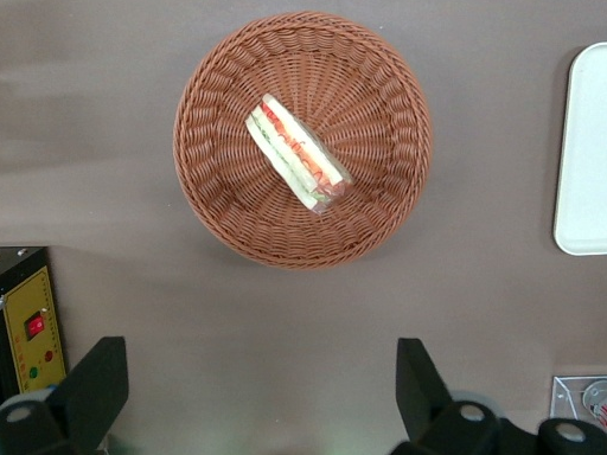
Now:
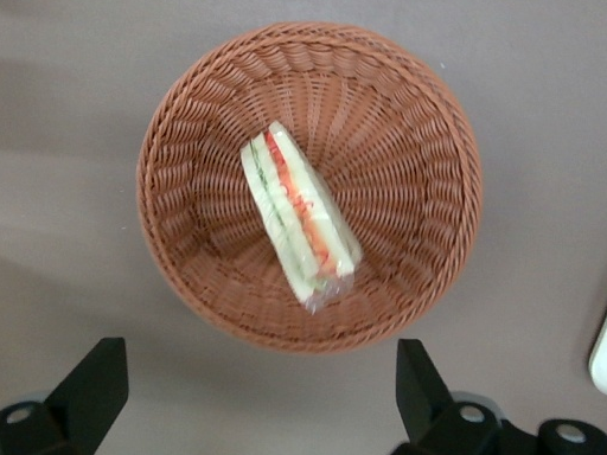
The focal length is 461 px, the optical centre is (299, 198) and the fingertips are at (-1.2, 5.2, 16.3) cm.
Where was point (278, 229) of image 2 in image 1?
[283, 166]
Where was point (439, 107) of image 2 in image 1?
[381, 55]
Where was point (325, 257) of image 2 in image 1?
[320, 174]
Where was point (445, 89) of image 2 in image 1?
[382, 41]
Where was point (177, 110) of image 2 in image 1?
[193, 100]
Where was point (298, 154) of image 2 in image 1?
[287, 112]
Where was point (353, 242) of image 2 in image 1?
[343, 169]
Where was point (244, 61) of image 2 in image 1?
[234, 53]
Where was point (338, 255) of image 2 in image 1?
[329, 171]
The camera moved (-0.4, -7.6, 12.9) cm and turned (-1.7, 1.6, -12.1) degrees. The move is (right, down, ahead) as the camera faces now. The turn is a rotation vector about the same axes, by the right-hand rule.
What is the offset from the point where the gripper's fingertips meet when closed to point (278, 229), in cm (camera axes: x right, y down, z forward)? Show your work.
Same point in image 1: (283, 166)
Lens distortion: small
Without the rotation = (283, 166) rotated by (1.7, -1.6, 12.1) degrees = (279, 148)
Disparity in y = 148 - 229 = -81 px
Pixels from centre = 148 - 198 = -50 px
Depth = (focal length × move down - pixels from centre × move ahead) / disparity = (461 × (-7.6) - (-50) × 12.9) / (-81) = (-3503.6 - (-645)) / (-81) = -2858.6 / (-81) = 35.3 cm
Right of the camera = (x - centre x) × depth / focal length = (278 - 299) × 35.3 / 461 = -1.6 cm
Down from the camera = (y - centre y) × depth / focal length = (229 - 198) × 35.3 / 461 = 2.4 cm
From the fingertips = (right, down, depth) - fingertips = (-1.6, 2.4, 35.3) - (-1.2, 5.2, 16.3) = (-0.4, -2.8, 19.0) cm
Between the fingers? no
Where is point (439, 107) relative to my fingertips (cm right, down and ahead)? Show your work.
Same point in image 1: (381, 55)
Lens distortion: small
Without the rotation = (381, 55) rotated by (1.7, -1.6, 12.1) degrees = (398, 60)
Disparity in y = 60 - 107 = -47 px
Pixels from centre = 60 - 198 = -138 px
Depth = (focal length × move down - pixels from centre × move ahead) / disparity = (461 × (-7.6) - (-138) × 12.9) / (-47) = (-3503.6 - (-1780.2)) / (-47) = -1723.4 / (-47) = 36.7 cm
Right of the camera = (x - centre x) × depth / focal length = (439 - 299) × 36.7 / 461 = 11.1 cm
Down from the camera = (y - centre y) × depth / focal length = (107 - 198) × 36.7 / 461 = -7.2 cm
From the fingertips = (right, down, depth) - fingertips = (11.1, -7.2, 36.7) - (-1.2, 5.2, 16.3) = (12.3, -12.4, 20.4) cm
Between the fingers? no
